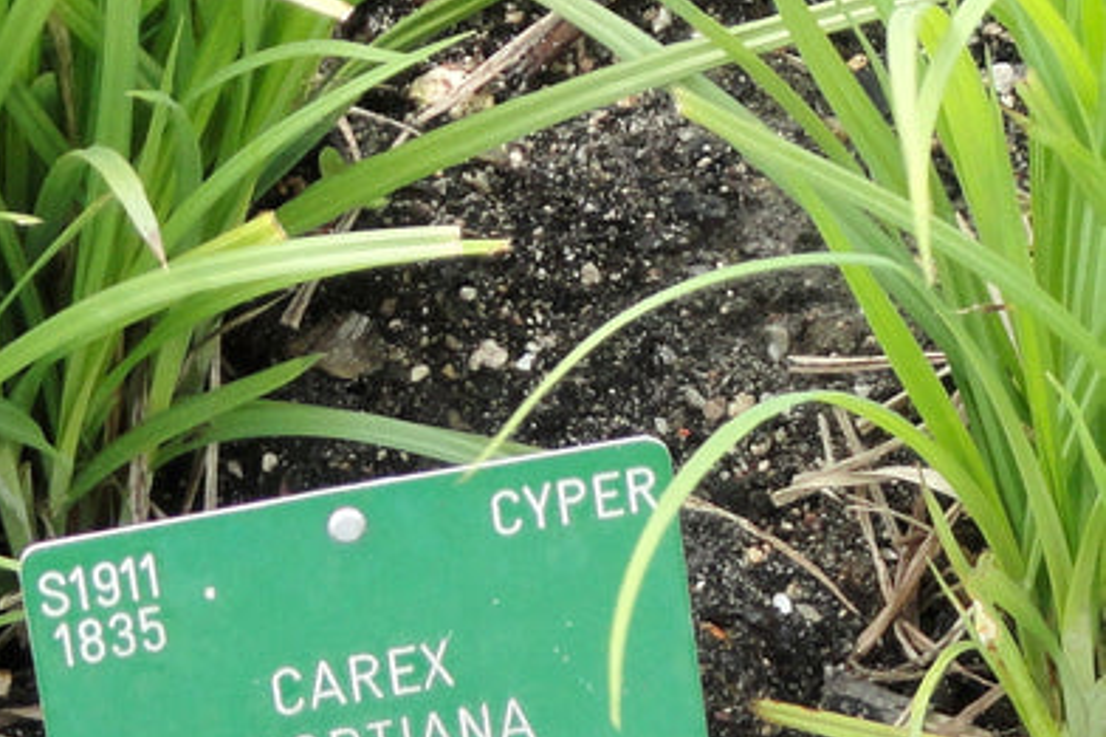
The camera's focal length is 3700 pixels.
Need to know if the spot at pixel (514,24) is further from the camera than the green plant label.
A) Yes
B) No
A
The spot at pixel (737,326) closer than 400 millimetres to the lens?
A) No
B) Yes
A
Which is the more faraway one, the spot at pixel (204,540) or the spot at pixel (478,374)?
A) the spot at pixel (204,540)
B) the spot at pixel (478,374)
B
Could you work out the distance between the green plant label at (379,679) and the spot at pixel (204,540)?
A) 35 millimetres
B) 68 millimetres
A
